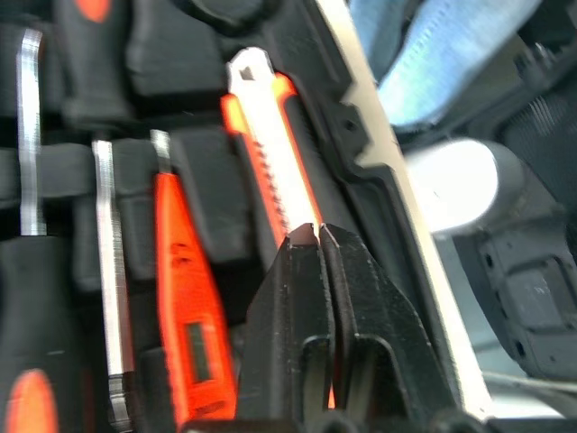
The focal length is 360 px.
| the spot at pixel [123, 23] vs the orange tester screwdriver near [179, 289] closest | the orange tester screwdriver near [179, 289] |
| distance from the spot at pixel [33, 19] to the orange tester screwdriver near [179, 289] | 13.2 cm |
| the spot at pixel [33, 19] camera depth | 14.5 cm |
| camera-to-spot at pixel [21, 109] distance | 12.6 cm |
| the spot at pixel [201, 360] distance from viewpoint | 10.2 cm |
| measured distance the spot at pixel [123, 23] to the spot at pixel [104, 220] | 8.6 cm |
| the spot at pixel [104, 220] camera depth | 11.4 cm |
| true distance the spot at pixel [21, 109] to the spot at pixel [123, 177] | 4.8 cm |
